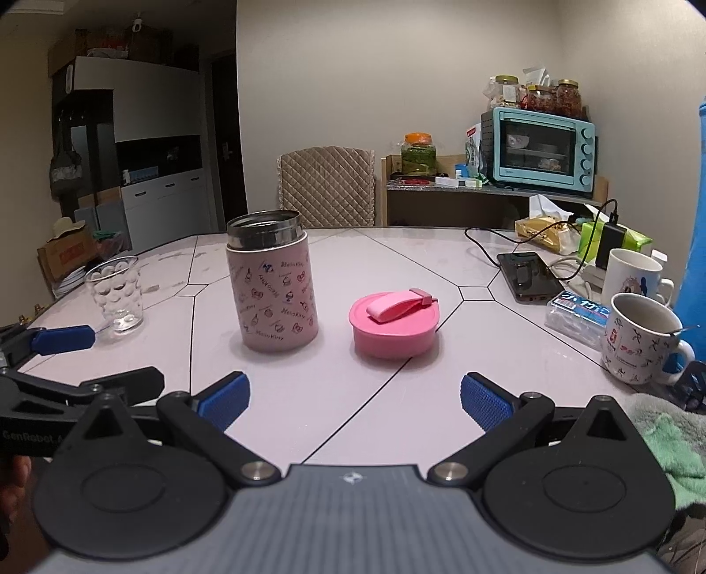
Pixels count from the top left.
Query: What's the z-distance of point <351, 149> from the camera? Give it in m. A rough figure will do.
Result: I'd estimate 1.26 m.
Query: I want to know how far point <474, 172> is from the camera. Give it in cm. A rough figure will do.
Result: Point <474, 172> sits about 114 cm away.
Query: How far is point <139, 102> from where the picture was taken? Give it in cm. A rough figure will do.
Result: 180 cm, roughly.
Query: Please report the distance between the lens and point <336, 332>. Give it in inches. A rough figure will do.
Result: I'd say 14 in.
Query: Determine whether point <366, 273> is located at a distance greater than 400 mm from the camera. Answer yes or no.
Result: Yes
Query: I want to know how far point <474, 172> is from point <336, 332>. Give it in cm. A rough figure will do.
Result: About 106 cm.
